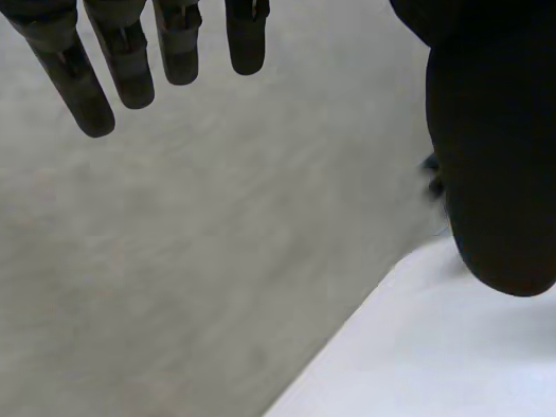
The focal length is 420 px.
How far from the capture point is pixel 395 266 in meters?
0.898

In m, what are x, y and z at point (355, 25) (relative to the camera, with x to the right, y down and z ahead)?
(0.212, -0.503, 1.166)

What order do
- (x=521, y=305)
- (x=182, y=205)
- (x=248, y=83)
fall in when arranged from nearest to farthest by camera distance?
1. (x=521, y=305)
2. (x=182, y=205)
3. (x=248, y=83)

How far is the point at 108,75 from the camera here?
0.704m

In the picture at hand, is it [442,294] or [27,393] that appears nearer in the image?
[27,393]

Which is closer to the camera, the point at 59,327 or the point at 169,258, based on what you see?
the point at 59,327

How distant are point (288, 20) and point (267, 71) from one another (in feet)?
0.639

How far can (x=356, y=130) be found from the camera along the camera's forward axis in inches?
39.77

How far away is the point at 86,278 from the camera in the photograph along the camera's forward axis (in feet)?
1.875

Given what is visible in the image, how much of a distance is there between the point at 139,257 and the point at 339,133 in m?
0.554

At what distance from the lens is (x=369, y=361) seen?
0.577m

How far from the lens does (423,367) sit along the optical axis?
1.563 ft

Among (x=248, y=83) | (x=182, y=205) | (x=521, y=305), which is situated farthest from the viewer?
(x=248, y=83)

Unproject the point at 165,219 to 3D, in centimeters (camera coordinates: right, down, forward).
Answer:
(-18.2, 1.8, 66.8)

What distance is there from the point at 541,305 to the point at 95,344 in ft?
1.783

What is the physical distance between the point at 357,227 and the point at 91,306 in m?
0.552

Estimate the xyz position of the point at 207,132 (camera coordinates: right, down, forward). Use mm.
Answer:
(-133, -141, 775)

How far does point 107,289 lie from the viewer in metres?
0.581

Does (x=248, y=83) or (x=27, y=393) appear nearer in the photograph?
(x=27, y=393)

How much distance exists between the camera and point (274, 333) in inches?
27.49

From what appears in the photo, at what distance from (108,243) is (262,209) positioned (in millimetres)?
286

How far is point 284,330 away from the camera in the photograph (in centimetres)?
71.1

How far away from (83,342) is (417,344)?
44.0 cm
